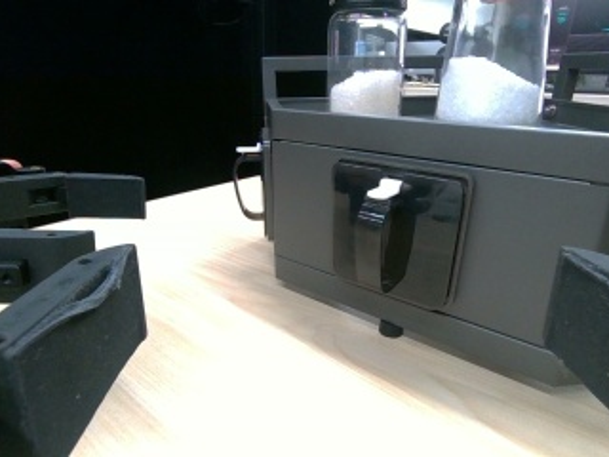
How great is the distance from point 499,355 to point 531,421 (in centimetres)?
3.4

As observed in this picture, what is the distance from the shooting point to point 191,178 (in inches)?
63.07

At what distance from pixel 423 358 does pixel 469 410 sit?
0.135 ft

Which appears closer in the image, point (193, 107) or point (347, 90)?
point (347, 90)

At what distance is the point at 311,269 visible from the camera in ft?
0.95

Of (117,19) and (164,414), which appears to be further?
(117,19)

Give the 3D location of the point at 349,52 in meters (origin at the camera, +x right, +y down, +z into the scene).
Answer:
(0.031, -0.121, 0.284)

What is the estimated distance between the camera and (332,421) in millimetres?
195

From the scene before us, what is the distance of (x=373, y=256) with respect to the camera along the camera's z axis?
0.21m

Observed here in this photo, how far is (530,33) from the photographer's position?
8.76 inches

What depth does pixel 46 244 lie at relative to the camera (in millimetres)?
155

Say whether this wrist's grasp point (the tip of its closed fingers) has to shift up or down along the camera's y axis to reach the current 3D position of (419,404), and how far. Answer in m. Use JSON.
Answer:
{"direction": "down", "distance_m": 0.082}

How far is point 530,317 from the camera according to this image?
0.20 m

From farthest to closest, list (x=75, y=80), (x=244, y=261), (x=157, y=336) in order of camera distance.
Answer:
1. (x=75, y=80)
2. (x=244, y=261)
3. (x=157, y=336)

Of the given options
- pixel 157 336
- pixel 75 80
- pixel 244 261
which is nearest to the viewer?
pixel 157 336

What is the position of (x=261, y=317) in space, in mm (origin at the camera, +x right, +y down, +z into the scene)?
(-29, 59, 278)

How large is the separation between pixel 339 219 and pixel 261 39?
4.648ft

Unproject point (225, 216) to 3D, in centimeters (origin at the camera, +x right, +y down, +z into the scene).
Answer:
(-8.9, -1.4, 47.0)

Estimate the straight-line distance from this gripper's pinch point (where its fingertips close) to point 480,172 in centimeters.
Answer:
11.8

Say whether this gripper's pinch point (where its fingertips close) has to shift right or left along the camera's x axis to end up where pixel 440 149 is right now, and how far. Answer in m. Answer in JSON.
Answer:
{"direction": "right", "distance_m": 0.058}

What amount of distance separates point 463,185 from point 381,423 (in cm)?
12.0

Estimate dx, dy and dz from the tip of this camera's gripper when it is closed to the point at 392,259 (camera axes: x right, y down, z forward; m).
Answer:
(0.038, 0.010, 0.108)

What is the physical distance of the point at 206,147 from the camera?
5.332ft

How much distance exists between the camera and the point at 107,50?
4.047 feet

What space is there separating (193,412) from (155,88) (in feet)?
4.57

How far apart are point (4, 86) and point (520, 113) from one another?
4.022 ft

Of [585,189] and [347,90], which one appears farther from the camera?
[347,90]
